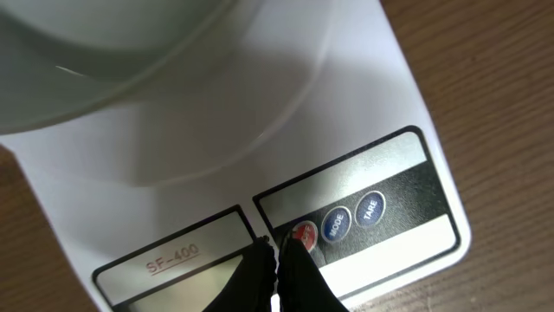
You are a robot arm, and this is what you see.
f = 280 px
For a two-finger grasp, how wide is the TARE button located at x=370, y=208, in cm?

Close to 1.1 centimetres.

Whats the length of the TARE button located at x=370, y=208
[cm]

Looks like 1.5 centimetres.

How far is the TARE button located at x=370, y=208 from where the picture was taken, in cm?

I'd estimate 11.0 centimetres.

